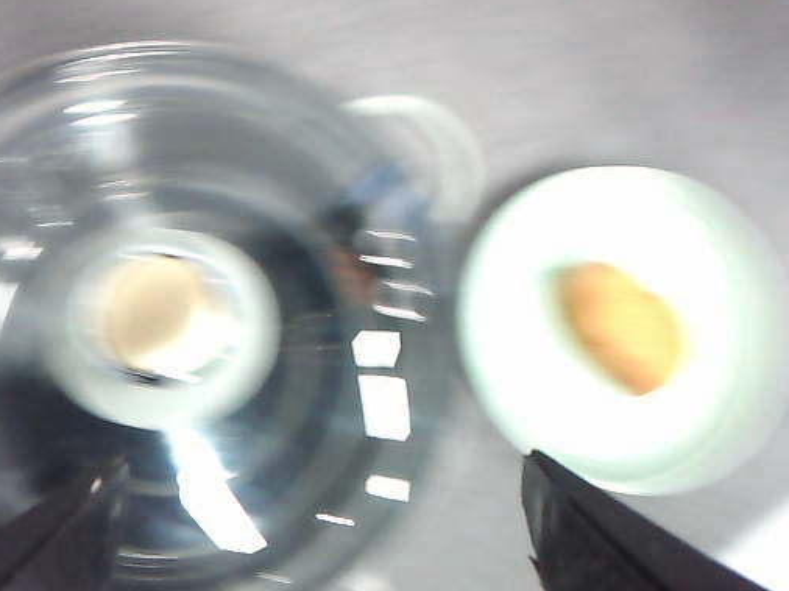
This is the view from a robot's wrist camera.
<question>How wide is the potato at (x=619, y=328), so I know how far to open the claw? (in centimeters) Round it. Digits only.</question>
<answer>5</answer>
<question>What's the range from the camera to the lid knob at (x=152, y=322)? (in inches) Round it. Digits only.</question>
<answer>9</answer>
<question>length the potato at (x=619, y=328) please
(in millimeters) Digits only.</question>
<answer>88</answer>
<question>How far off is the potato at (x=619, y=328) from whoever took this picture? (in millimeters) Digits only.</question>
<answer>409</answer>
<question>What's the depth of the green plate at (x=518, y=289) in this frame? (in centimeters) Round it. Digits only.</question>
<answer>46</answer>
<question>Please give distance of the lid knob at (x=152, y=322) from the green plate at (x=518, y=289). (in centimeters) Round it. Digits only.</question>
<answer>30</answer>
